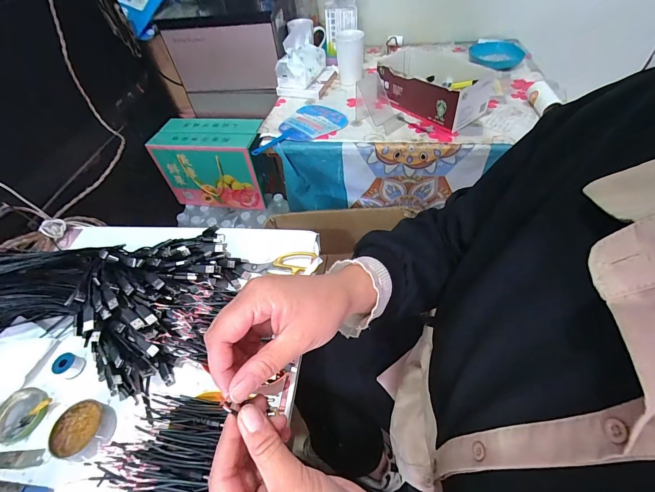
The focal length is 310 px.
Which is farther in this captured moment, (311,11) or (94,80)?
(311,11)

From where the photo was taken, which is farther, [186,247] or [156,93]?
[156,93]

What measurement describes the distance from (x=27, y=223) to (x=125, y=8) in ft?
2.182

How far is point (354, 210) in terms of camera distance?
0.848 metres

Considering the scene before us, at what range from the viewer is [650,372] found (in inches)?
5.38

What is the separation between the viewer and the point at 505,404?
222mm

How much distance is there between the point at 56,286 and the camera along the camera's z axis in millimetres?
477

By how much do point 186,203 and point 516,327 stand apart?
42.30 inches

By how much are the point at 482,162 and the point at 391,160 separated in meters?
0.199

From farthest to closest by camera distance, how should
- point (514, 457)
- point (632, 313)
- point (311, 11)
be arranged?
point (311, 11)
point (514, 457)
point (632, 313)

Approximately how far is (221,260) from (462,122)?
0.592m

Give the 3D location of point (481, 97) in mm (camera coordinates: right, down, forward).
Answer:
(340, -329, 690)

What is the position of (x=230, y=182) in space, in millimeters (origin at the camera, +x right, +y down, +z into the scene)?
(-301, -198, 969)

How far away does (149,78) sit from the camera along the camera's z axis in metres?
0.896

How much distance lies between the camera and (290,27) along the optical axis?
0.889 metres

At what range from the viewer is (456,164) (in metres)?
0.707

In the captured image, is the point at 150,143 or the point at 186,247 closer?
the point at 186,247

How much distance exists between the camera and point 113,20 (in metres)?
0.765

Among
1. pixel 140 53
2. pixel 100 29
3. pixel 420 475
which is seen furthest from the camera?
pixel 140 53

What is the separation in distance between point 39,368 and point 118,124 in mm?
664

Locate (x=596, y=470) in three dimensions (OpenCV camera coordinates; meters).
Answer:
(0.144, 0.121, 0.167)

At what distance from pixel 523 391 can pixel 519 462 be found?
43 mm

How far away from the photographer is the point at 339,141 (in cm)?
72.7
